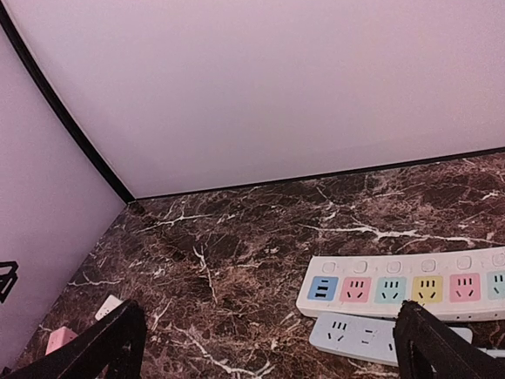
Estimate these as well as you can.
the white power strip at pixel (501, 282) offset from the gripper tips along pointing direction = 96 millimetres
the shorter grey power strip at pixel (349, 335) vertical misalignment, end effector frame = 191 millimetres down
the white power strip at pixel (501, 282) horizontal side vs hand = right
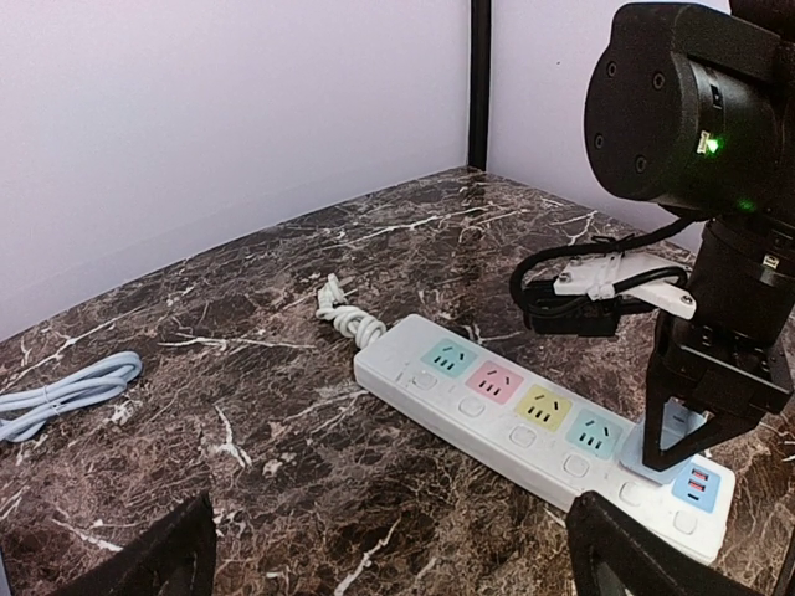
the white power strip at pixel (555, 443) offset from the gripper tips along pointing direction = 132 millimetres
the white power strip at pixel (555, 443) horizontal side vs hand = right
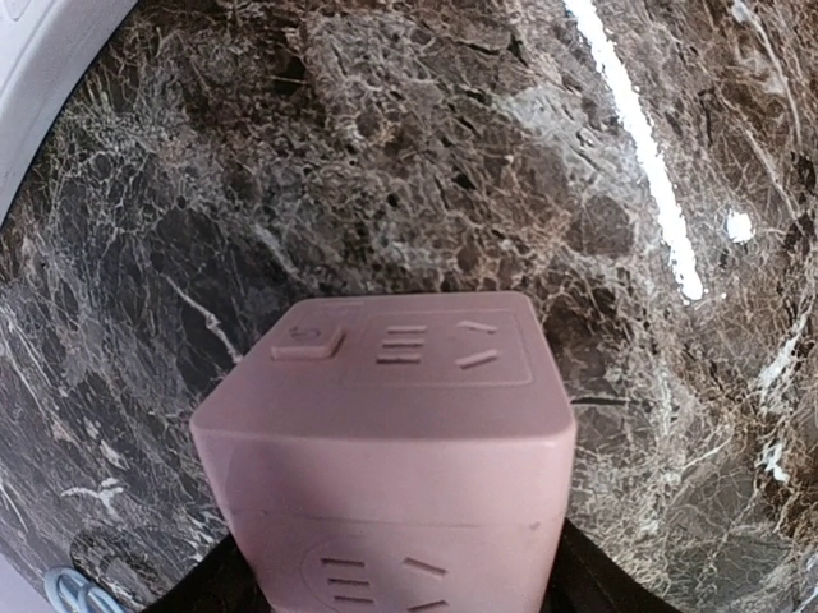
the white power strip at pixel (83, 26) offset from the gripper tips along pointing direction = 38 millimetres
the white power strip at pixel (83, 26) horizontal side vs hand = left
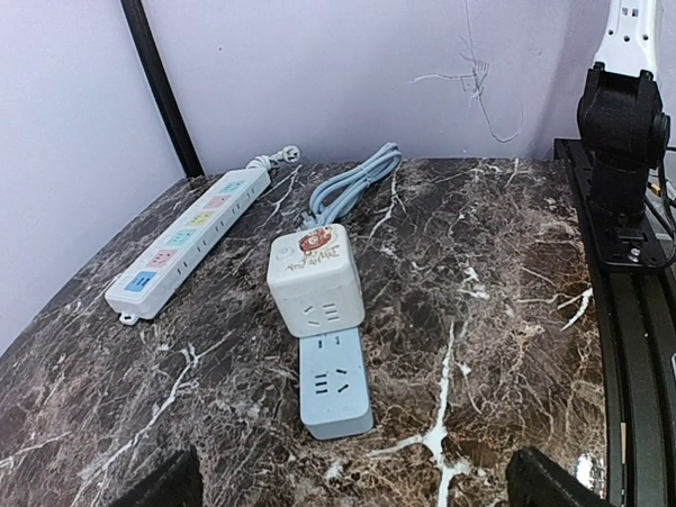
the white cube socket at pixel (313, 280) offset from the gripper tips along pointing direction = 159 millimetres
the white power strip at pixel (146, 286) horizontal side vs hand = left
